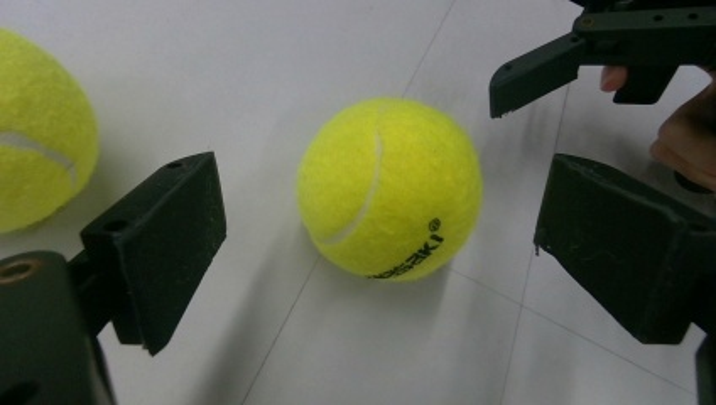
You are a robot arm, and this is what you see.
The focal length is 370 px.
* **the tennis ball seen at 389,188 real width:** 60 millimeters.
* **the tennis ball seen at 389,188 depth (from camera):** 107 millimeters.
